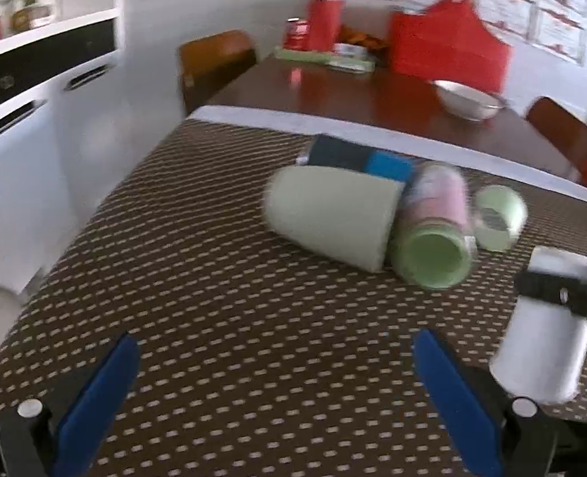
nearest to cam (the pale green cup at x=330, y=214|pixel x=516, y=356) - pixel x=516, y=356
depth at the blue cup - 0.357 m
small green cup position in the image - x=498, y=214
